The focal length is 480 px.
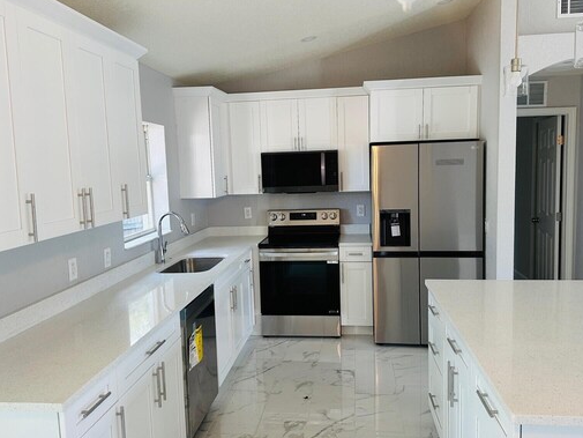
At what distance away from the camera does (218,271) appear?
3.19 meters

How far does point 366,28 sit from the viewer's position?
4039 millimetres

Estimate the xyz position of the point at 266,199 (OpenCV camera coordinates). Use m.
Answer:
(-0.26, -0.20, 4.93)

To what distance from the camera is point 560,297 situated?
239 cm

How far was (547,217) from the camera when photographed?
210 inches

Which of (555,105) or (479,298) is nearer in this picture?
(479,298)

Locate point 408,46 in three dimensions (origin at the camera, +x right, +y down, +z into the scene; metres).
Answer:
(1.12, -1.66, 4.65)

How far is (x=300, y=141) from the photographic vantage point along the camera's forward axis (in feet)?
14.8

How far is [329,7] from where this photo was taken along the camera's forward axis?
3.31 meters

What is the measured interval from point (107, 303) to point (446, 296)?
5.76ft

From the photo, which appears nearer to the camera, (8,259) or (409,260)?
(8,259)

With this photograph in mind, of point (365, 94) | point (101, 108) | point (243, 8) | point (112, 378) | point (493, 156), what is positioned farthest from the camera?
point (365, 94)

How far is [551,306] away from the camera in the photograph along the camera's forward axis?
7.34 ft

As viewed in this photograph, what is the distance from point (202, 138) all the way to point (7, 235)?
264 centimetres

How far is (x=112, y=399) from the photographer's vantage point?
5.85 ft

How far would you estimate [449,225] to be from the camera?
396 centimetres

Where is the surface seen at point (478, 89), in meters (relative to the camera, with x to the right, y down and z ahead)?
(1.57, -1.09, 4.05)

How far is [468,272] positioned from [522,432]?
2.73 m

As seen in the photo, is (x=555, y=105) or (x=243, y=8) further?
(x=555, y=105)

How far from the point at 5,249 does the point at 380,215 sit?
9.60 feet

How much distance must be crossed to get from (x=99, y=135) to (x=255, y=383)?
2123mm

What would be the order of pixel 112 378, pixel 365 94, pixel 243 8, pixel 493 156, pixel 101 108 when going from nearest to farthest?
1. pixel 112 378
2. pixel 101 108
3. pixel 243 8
4. pixel 493 156
5. pixel 365 94

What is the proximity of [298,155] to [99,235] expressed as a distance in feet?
6.95
